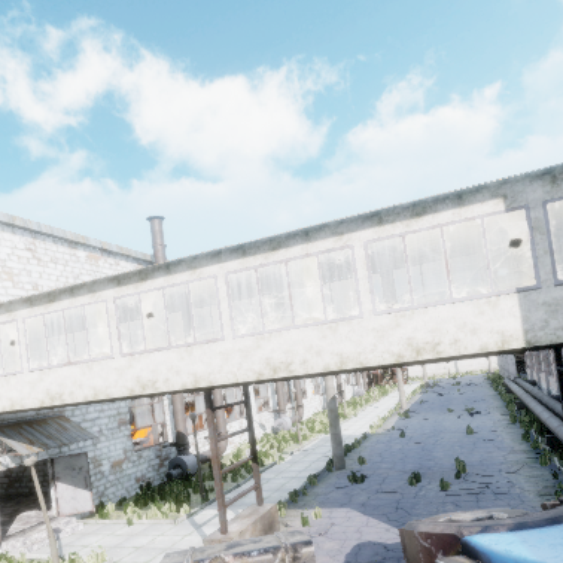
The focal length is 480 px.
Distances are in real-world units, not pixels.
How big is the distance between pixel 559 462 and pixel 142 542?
14.9 m

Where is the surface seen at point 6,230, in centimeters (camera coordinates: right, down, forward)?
(-978, -170, 1724)

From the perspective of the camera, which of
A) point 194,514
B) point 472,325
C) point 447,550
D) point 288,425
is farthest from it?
point 288,425

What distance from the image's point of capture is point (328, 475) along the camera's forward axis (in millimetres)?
19073

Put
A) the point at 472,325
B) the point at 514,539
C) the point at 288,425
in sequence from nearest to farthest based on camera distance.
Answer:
1. the point at 514,539
2. the point at 472,325
3. the point at 288,425

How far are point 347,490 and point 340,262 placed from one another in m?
8.57

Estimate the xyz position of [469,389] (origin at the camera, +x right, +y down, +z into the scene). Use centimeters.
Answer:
(2048, 1199, 5099)

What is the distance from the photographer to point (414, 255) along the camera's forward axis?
1297 centimetres

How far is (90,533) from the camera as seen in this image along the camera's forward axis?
48.7ft

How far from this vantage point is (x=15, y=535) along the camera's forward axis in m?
14.4

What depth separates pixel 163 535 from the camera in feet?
45.3

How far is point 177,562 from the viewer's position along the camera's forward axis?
383 centimetres

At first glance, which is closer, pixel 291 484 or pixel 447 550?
pixel 447 550

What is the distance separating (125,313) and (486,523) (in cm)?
1419

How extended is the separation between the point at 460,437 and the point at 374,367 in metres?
17.1

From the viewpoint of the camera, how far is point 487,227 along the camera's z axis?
1242 centimetres

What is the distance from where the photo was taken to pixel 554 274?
28.2ft

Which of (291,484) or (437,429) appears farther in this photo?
(437,429)

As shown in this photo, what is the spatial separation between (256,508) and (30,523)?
29.5 ft

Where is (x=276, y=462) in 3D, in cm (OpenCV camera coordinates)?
(-26, 921, 2296)

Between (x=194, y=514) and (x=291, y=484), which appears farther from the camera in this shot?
(x=291, y=484)

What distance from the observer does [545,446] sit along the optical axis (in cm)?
1913

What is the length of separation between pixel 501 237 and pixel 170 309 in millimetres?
9862
